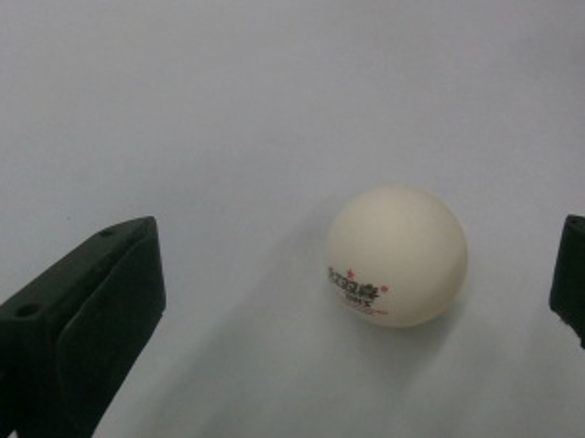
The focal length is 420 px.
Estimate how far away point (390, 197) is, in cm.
11.2
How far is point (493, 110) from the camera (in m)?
0.201
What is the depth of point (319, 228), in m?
0.151
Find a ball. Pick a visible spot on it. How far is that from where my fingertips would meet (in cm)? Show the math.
Where the fingertips would meet: pixel (348, 234), depth ≈ 11.4 cm
Ball: pixel (398, 257), depth ≈ 10.4 cm
Ahead = object depth - fingertip depth = 10.4 - 11.4 = -1.0 cm
Right of the fingertips ≈ 1.2 cm
Down from the fingertips ≈ 0.5 cm
Total distance = √(ahead² + right² + down²) = √((-1.0)² + 1.2² + 0.5²) = 1.6 cm
